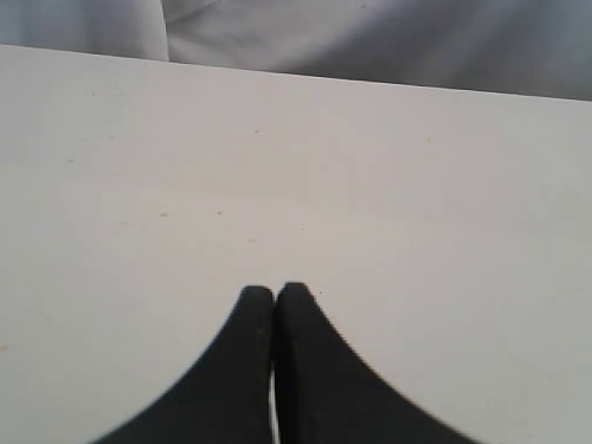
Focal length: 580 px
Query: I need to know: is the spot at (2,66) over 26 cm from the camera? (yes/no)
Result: yes
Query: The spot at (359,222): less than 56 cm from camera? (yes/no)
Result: yes
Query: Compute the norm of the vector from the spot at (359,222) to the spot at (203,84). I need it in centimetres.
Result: It's about 27.3 cm.
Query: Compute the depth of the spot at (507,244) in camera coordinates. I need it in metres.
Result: I'd say 0.434 m.
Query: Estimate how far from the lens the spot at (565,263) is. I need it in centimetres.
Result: Its depth is about 42.2 cm.
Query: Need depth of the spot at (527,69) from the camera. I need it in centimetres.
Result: Around 84.7 cm.
